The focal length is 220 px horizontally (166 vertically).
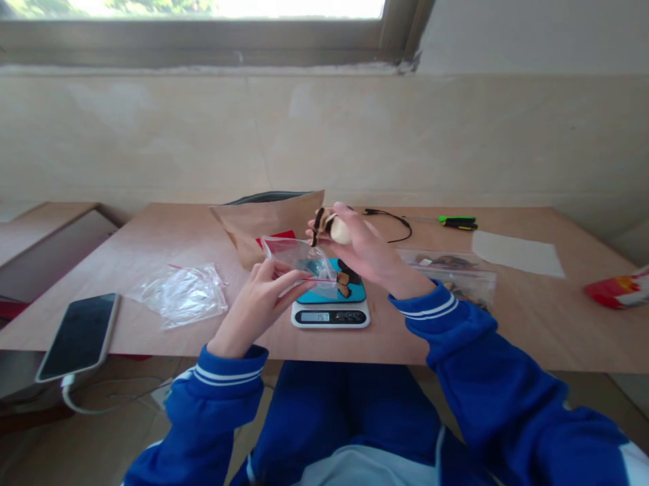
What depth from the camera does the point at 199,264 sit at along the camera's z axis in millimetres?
473

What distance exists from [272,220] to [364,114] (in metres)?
0.383

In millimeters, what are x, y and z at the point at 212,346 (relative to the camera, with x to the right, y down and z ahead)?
(-120, 148, 226)

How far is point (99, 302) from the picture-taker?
0.381 meters

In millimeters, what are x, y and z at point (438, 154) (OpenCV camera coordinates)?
(266, -278, 522)

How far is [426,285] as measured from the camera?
228 mm

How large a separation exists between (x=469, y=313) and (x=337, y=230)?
174mm

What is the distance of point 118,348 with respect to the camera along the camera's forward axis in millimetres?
331

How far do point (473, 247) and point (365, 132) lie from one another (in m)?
0.433

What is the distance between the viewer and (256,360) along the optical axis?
23.6 centimetres

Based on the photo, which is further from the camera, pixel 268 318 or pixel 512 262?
pixel 512 262

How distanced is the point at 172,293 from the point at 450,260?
0.546 metres

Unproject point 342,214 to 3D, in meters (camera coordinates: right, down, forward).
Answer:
(0.017, -0.037, 0.215)

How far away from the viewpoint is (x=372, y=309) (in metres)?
0.397

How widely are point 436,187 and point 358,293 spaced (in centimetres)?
43.4

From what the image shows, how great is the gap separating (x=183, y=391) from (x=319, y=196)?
1.145ft

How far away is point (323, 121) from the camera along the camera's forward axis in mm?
472

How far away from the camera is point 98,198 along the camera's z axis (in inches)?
25.67

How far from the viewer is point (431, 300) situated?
0.220m
